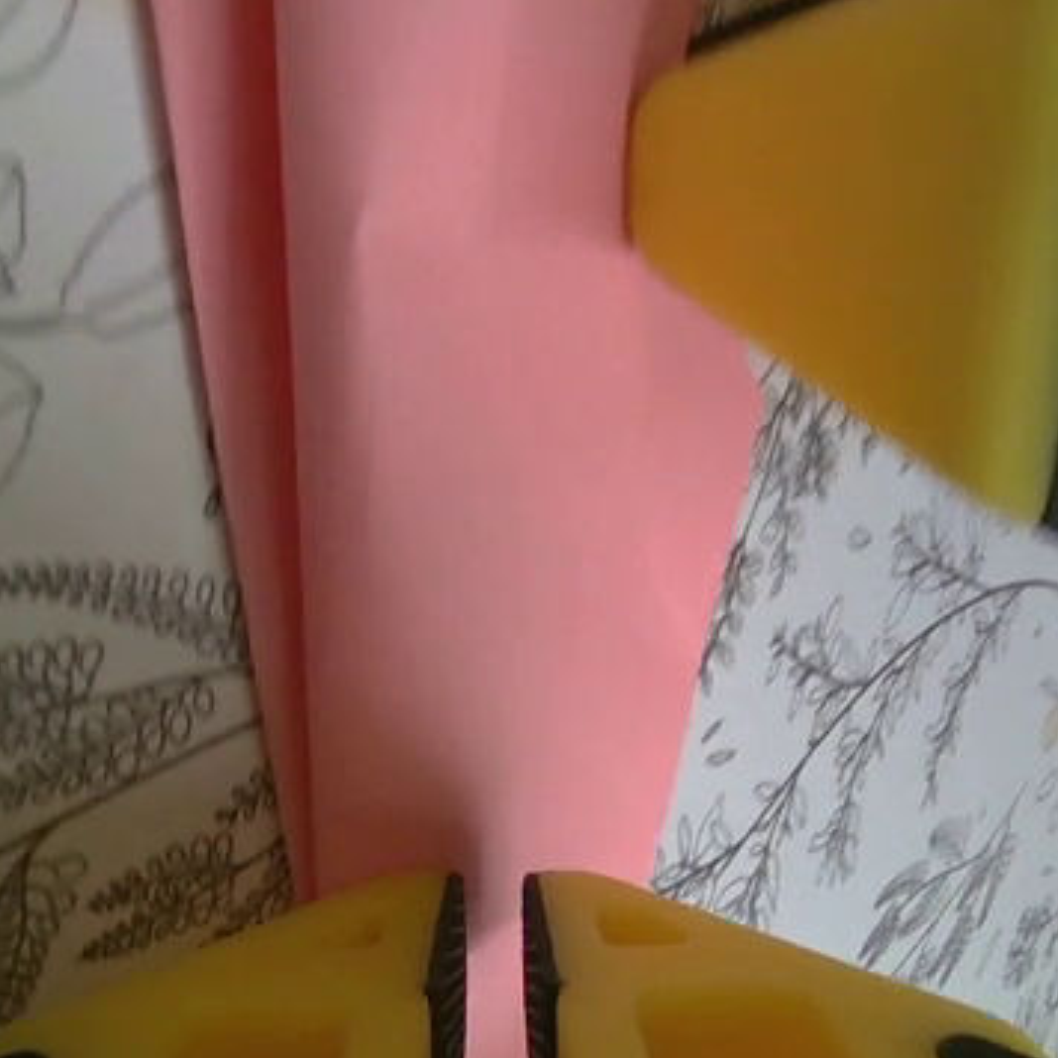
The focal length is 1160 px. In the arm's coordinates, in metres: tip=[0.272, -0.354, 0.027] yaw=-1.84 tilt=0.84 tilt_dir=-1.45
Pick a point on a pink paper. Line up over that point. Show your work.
Pink paper: at (479, 572)
Going straight down, the gripper lands at: (418, 884)
Gap right in the picture ≈ 0.006 m
Gap up in the picture ≈ 0.027 m
Picture right, in the arm's axes = (cos(yaw), sin(yaw)) = (cos(-1.84), sin(-1.84)) = (-0.266, -0.964)
Picture up, in the arm's axes = (-sin(yaw), cos(yaw)) = (0.964, -0.266)
Move = gap right × picture right + gap up × picture up = 0.006 × (-0.266, -0.964) + 0.027 × (0.964, -0.266) = (0.024, -0.013) m
Goal = tip + move = (0.272, -0.354) + (0.024, -0.013) = (0.296, -0.367) m
Length of the move = √(0.024² + (-0.013)²) = 0.027 m
Lined up to begin with (within 0.02 m)? 0.027 ≥ 0.02, so no
